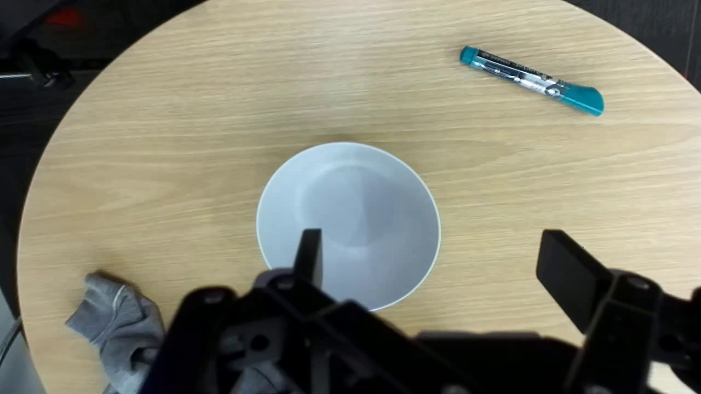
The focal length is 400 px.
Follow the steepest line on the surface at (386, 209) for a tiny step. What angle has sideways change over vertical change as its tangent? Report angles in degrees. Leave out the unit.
76

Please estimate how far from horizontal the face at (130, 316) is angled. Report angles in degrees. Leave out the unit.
15

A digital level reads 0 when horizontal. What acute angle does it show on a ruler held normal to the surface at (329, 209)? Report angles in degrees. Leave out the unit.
82

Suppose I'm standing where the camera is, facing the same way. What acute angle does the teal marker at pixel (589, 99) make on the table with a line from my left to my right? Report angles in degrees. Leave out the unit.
19

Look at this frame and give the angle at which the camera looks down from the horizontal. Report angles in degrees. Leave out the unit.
70

